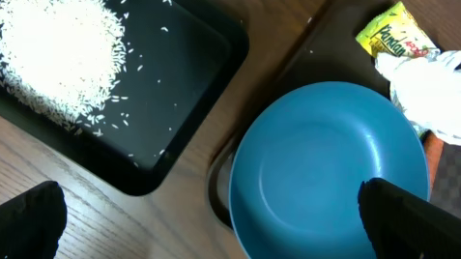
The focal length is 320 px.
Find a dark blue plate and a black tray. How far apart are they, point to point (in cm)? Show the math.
Dark blue plate: pixel (331, 138), depth ≈ 34.0 cm
Black tray: pixel (191, 56), depth ≈ 32.5 cm
Difference across the image ≈ 17.4 cm
Depth difference = 34.0 - 32.5 = 1.5 cm
Straight-line distance = √(difference across the image² + depth difference²) = √(17.4² + 1.5²) = 17.5 cm
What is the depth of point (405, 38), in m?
0.332
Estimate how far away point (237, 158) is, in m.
0.293
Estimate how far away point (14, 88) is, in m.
0.300
